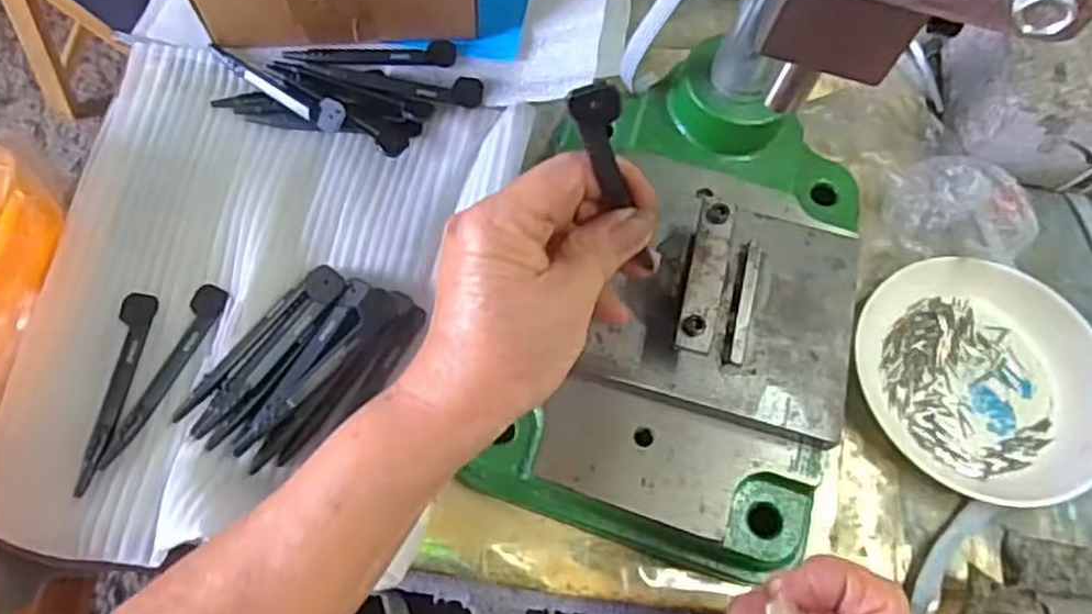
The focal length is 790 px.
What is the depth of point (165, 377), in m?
0.38
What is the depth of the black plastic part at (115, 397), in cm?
37.7
